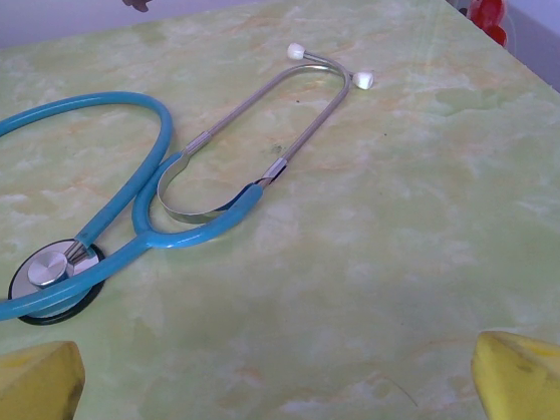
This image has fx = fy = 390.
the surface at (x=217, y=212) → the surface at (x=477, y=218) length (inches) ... 5.2
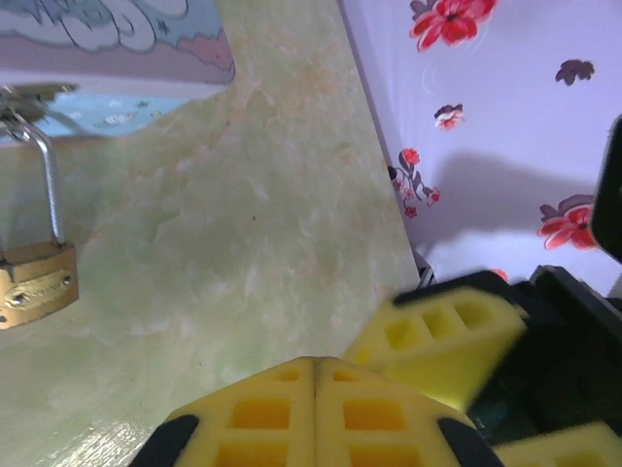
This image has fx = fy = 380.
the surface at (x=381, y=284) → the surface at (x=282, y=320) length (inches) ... 8.3
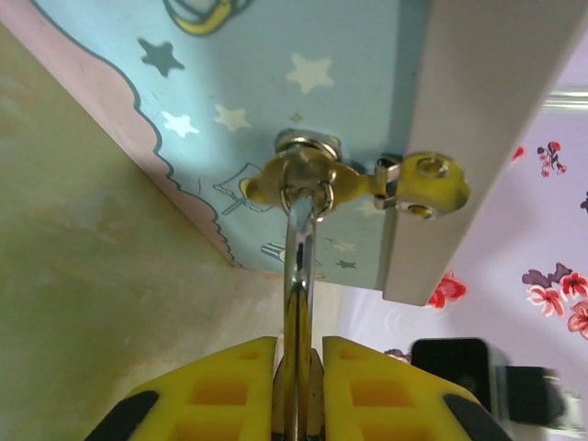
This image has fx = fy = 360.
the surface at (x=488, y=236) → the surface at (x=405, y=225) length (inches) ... 24.8
